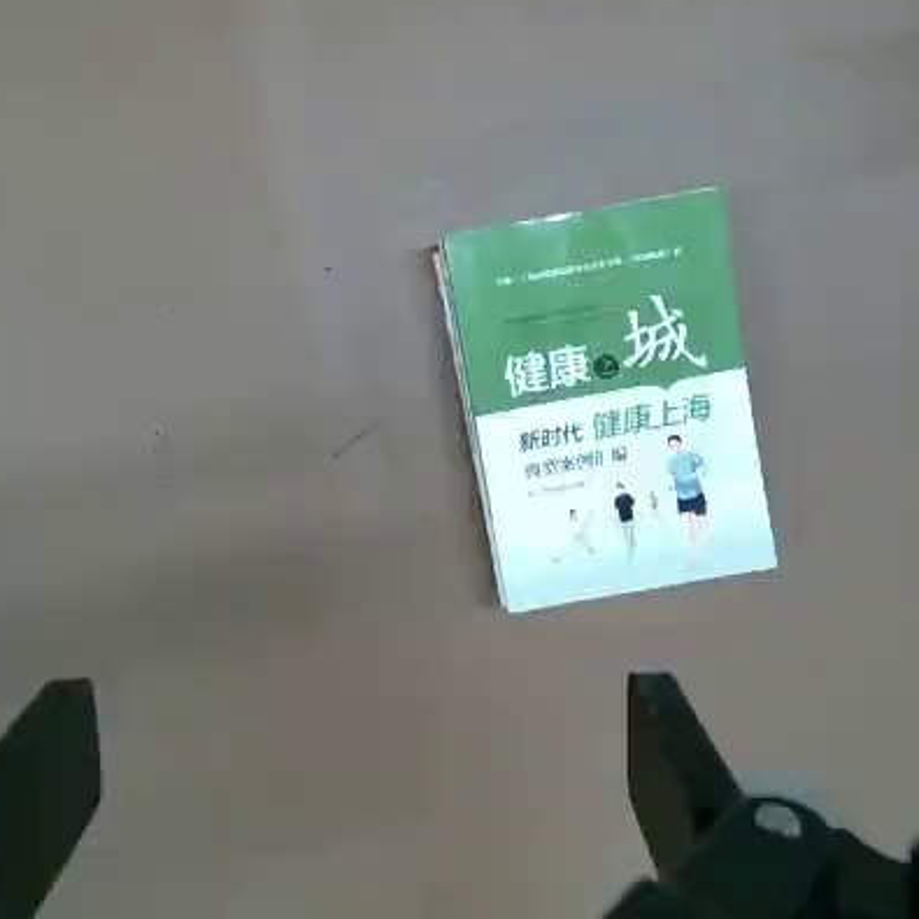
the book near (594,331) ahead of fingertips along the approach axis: 41 cm.
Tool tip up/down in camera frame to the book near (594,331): Up.
